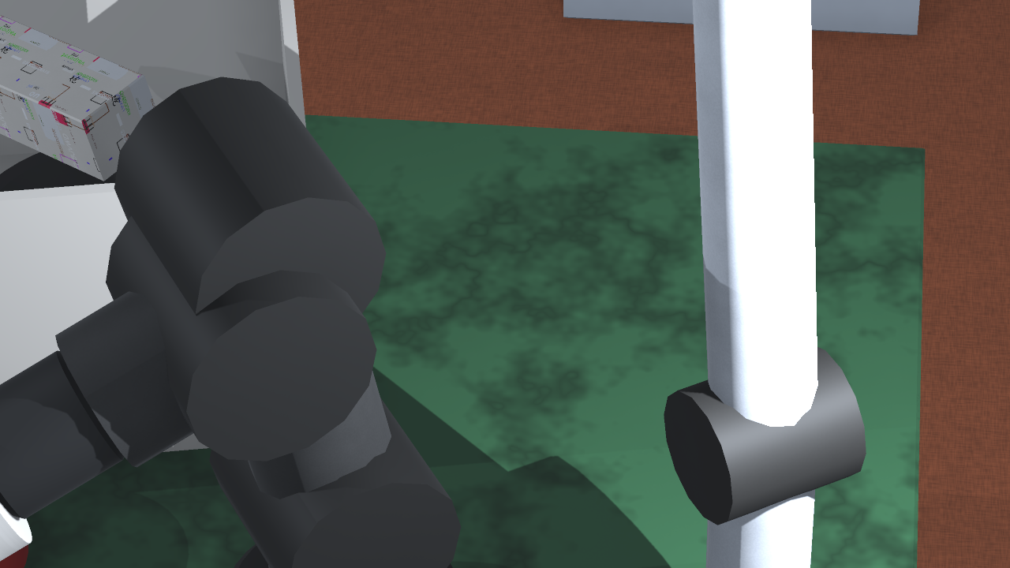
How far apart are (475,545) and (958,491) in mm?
1259

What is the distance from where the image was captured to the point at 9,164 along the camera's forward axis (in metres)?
1.826

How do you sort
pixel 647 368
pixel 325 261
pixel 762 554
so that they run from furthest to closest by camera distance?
pixel 647 368 → pixel 762 554 → pixel 325 261

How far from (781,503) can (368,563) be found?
190 mm

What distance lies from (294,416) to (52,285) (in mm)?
264

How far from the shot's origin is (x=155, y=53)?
1.798 metres

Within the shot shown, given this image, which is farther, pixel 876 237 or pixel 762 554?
pixel 876 237

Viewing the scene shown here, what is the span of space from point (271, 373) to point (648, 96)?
6.303ft

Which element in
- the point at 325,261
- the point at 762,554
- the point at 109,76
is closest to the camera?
the point at 325,261

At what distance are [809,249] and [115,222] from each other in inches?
14.89

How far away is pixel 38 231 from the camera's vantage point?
60.94 inches

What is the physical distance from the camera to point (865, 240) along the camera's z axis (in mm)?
1767

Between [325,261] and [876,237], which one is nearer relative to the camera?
[325,261]

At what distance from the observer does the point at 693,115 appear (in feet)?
10.484

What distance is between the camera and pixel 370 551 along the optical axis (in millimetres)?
1446

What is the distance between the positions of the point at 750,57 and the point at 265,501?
328 millimetres

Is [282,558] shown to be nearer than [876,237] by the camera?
Yes

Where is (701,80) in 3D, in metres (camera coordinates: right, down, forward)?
(0.078, -0.081, 1.291)

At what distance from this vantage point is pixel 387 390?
5.514 ft

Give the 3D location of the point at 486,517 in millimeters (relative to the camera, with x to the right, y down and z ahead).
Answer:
(-9, 115, 1608)

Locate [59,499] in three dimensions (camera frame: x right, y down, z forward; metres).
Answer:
(-0.223, 0.108, 1.622)

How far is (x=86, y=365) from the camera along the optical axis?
1333 mm

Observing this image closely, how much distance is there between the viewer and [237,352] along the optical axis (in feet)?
4.303
